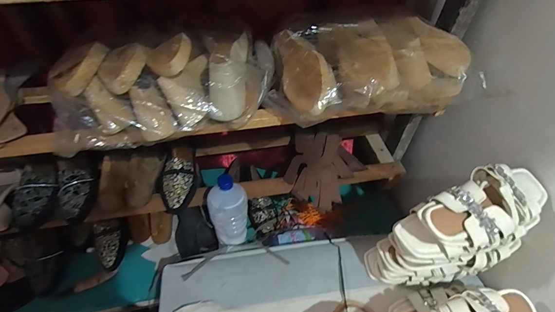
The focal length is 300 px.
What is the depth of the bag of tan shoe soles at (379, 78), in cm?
58.3
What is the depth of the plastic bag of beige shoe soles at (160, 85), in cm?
52.0
